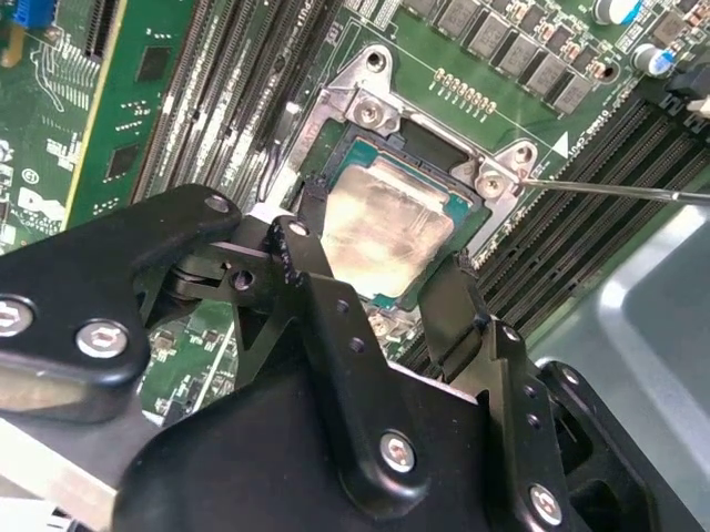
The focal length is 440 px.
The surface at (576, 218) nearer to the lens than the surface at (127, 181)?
no
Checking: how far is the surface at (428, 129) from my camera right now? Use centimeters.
around 13.6 centimeters
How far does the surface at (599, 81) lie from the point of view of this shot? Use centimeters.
around 13.0 centimeters
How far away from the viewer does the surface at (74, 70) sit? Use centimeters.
around 12.8 centimeters
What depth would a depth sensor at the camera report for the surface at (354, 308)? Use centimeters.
around 8.9 centimeters
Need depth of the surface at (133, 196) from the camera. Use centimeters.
around 14.4 centimeters
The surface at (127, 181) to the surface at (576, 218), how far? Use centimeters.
around 14.9 centimeters
